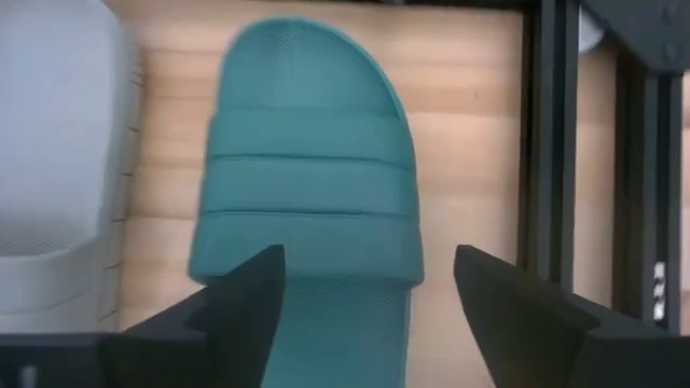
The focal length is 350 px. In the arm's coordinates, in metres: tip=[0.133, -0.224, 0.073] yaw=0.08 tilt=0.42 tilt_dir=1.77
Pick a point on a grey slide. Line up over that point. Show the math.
Grey slide: at (70, 71)
Going straight down, the gripper lands at: (374, 247)
Error right in the picture ≈ -0.152 m
Error up in the picture ≈ 0.084 m
Picture right, in the arm's axes = (cos(yaw), sin(yaw)) = (cos(0.08), sin(0.08)) = (0.997, 0.080)
Picture up, in the arm's axes = (-sin(yaw), cos(yaw)) = (-0.080, 0.997)
Move = error right · picture right + error up · picture up = -0.152 · (0.997, 0.080) + 0.084 · (-0.080, 0.997) = (-0.158, 0.072) m
Goal = tip + move = (0.133, -0.224) + (-0.158, 0.072) = (-0.025, -0.152) m
Length of the move = √((-0.158)² + 0.072²) = 0.174 m
Lined up before the move (within 0.02 m)? 0.174 ≥ 0.02, so no
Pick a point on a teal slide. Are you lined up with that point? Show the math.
Teal slide: at (309, 188)
Going straight down, the gripper lands at: (374, 247)
Error right in the picture ≈ -0.025 m
Error up in the picture ≈ 0.023 m
Picture right, in the arm's axes = (cos(yaw), sin(yaw)) = (cos(0.08), sin(0.08)) = (0.997, 0.080)
Picture up, in the arm's axes = (-sin(yaw), cos(yaw)) = (-0.080, 0.997)
Move = error right · picture right + error up · picture up = -0.025 · (0.997, 0.080) + 0.023 · (-0.080, 0.997) = (-0.027, 0.021) m
Goal = tip + move = (0.133, -0.224) + (-0.027, 0.021) = (0.106, -0.203) m
Length of the move = √((-0.027)² + 0.021²) = 0.034 m
Lined up (within 0.02 m)? 0.034 ≥ 0.02, so no
